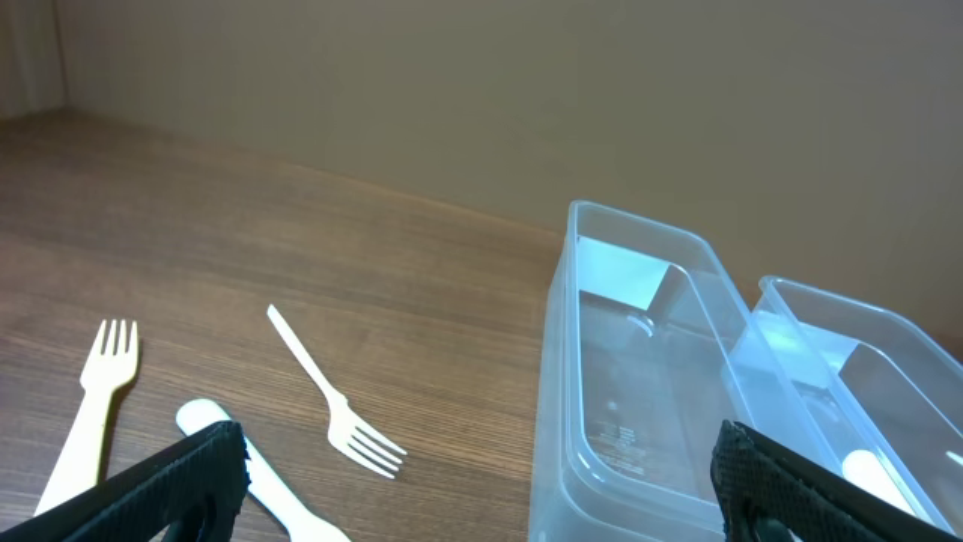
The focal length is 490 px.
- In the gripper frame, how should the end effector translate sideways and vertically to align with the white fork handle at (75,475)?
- 193 mm to the left, 116 mm down
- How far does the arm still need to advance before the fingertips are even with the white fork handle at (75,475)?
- Approximately 93 mm
